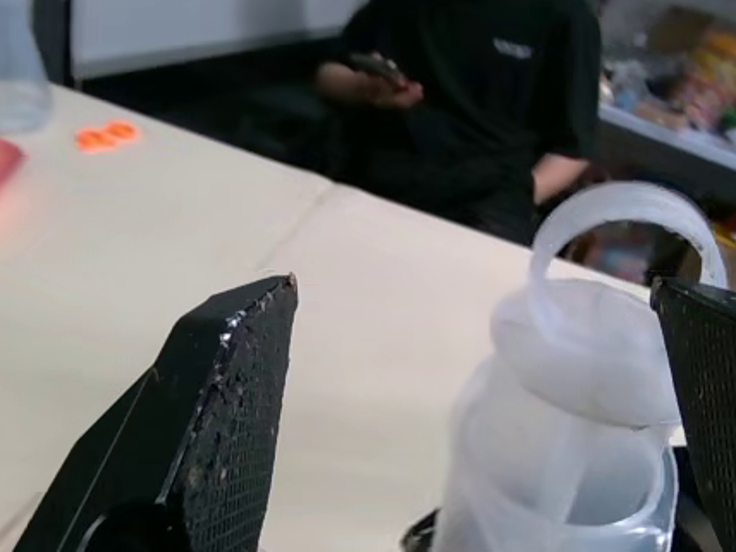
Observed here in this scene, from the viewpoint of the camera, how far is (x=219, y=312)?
83 millimetres

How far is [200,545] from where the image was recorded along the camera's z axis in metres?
0.066

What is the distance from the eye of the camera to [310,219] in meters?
0.673

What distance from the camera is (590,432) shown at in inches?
4.56

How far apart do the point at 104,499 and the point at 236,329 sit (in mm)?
23

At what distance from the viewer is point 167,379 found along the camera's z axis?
0.072m

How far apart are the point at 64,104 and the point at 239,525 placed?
2.532ft

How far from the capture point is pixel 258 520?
8.5 centimetres

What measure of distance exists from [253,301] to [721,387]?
5.9 centimetres

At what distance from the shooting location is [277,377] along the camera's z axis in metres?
0.097

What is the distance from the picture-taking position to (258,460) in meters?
0.085

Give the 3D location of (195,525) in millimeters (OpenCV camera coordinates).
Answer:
(-16, 23, 65)

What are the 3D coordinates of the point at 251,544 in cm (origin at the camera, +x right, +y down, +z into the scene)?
(-1.4, 3.1, 8.2)

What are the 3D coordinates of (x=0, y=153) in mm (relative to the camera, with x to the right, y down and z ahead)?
(-307, -103, 583)

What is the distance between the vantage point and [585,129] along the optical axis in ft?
3.830
